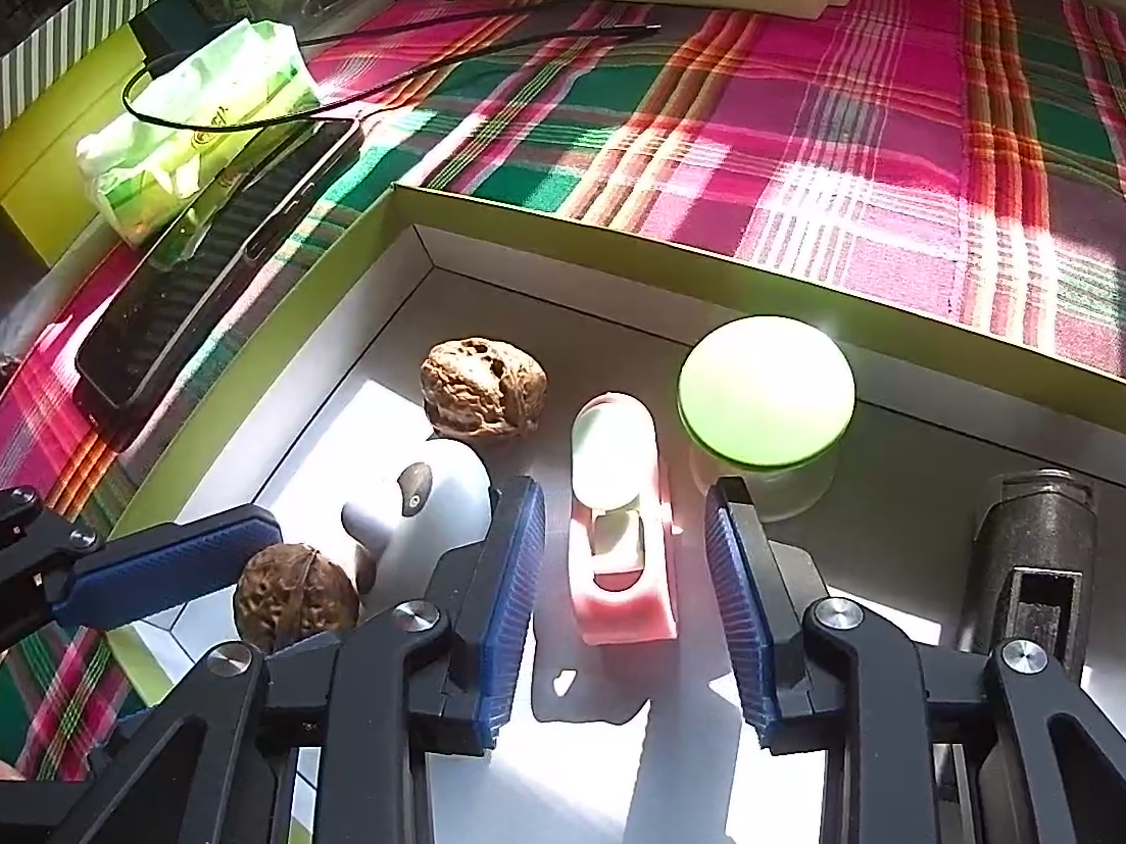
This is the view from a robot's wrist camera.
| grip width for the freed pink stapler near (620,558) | 19 mm |
